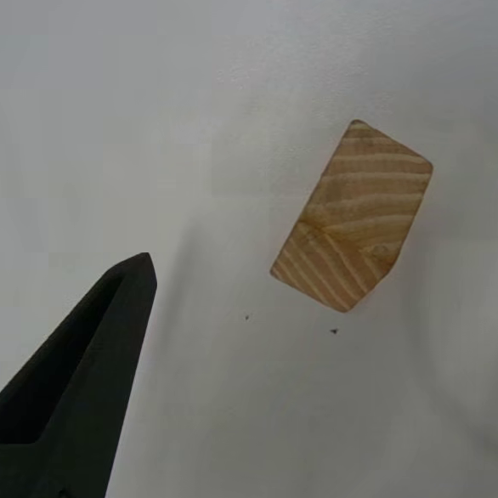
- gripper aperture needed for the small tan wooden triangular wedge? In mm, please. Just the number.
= 24
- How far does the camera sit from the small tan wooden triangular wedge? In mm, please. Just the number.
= 127
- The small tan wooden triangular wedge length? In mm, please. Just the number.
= 47
